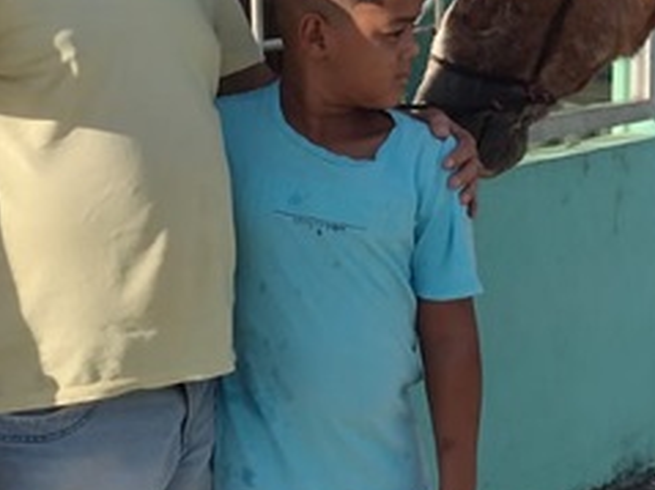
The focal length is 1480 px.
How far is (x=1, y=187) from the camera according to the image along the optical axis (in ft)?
5.91

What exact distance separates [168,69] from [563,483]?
253 cm

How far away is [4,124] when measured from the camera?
1.79 meters

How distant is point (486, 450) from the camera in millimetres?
3846

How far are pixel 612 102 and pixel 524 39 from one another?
163cm

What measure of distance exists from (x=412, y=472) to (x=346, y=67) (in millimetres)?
577

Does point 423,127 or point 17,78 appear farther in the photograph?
point 423,127

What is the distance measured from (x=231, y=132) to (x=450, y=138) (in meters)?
0.31

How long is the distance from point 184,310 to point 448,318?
1.28 ft

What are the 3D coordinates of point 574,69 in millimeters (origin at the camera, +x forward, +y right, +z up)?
(2597, 437, 311)

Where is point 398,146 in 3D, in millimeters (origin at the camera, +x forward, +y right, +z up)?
(2034, 99, 137)

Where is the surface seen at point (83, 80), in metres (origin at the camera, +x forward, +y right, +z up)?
(1.78, -0.30, 0.20)

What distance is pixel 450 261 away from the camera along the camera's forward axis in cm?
204

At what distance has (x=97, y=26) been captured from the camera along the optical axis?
1795 mm

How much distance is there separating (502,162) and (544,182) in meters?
1.24

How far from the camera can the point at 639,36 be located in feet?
8.63

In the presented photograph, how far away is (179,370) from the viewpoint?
6.22 feet

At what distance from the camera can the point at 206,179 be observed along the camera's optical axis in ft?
6.22

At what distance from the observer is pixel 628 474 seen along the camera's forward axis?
169 inches
